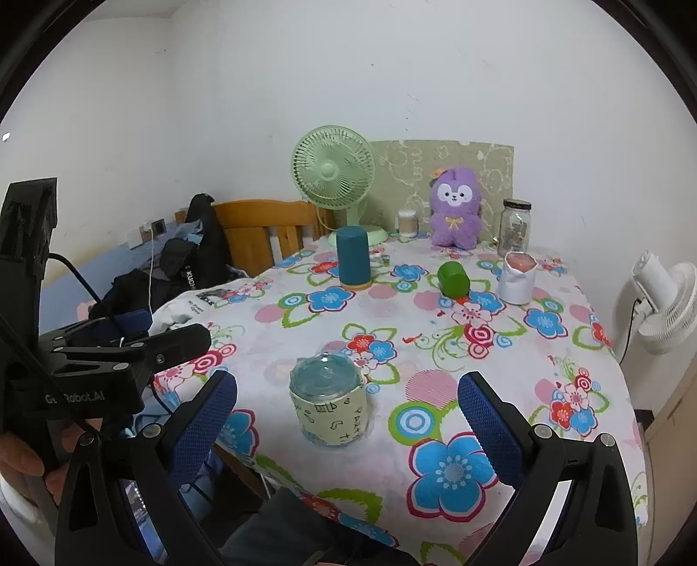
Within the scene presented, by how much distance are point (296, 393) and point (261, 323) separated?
9.59 inches

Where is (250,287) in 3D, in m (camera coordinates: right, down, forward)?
(-0.205, -0.023, 0.546)

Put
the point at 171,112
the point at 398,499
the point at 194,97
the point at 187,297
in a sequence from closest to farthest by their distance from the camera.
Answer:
the point at 398,499 → the point at 187,297 → the point at 194,97 → the point at 171,112

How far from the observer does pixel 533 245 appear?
0.63 m

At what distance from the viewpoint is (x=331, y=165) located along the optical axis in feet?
1.88

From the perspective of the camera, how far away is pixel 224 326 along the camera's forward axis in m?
0.42

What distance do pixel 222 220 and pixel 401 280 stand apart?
3.043ft

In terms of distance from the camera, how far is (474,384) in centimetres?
9.2

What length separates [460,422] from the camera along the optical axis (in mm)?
225

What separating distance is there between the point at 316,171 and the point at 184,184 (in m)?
0.99

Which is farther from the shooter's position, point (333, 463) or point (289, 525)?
point (289, 525)

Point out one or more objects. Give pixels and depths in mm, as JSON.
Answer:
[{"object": "pale green patterned sleeve", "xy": [330, 401], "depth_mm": 190}]

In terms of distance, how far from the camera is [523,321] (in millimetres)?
348

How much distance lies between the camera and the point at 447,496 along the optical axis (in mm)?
162

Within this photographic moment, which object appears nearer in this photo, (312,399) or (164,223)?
(312,399)

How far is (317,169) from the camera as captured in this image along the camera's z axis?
0.59m

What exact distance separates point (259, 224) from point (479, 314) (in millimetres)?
888

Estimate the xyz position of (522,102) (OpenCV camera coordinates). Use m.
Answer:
(0.466, -0.517, 0.450)
